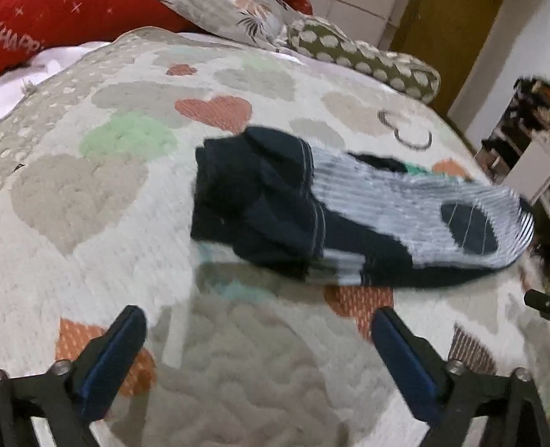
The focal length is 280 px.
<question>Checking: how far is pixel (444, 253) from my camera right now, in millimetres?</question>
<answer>Its depth is about 198 millimetres.</answer>
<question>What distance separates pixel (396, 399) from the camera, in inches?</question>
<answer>Close to 5.3 inches.</answer>
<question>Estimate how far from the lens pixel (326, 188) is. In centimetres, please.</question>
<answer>Close to 20.9 centimetres.</answer>
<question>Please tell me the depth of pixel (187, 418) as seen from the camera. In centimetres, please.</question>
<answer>Looks like 10.4 centimetres.</answer>
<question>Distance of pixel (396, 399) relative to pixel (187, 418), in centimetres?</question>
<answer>It comes to 12.5 centimetres.</answer>
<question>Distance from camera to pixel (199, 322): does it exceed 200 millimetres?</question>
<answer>nope</answer>
